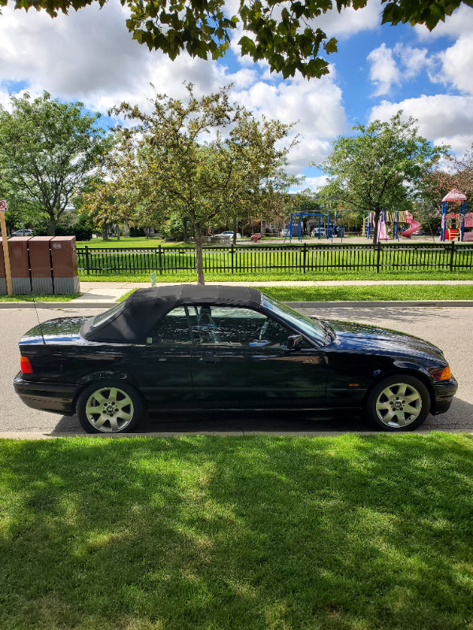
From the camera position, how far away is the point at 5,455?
154 inches

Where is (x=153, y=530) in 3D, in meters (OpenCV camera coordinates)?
(-0.50, 1.30, 2.86)

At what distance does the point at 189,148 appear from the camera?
11.6m

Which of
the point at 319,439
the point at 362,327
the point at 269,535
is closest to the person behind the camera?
the point at 269,535

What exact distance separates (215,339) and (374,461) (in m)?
1.85

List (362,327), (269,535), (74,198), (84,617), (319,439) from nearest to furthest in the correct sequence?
1. (84,617)
2. (269,535)
3. (319,439)
4. (362,327)
5. (74,198)

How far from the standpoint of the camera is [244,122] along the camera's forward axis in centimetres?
1205

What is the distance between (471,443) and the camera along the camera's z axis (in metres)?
4.16

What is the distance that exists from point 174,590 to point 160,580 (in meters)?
0.10

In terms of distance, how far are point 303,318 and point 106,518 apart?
3111mm

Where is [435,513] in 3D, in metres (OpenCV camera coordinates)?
(1.27, 1.27, 3.03)

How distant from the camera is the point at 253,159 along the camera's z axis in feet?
39.1

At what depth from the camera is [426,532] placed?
2.86 m

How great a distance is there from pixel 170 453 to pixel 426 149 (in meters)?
25.4

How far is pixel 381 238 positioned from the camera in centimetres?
5466

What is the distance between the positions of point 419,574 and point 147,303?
3328 mm

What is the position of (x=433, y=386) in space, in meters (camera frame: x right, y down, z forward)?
(1.97, 0.71, 4.73)

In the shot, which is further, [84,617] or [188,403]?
[188,403]

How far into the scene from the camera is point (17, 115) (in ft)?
70.7

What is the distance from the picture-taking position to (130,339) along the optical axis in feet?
15.3

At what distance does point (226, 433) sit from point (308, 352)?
43.6 inches

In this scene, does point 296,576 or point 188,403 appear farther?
point 188,403
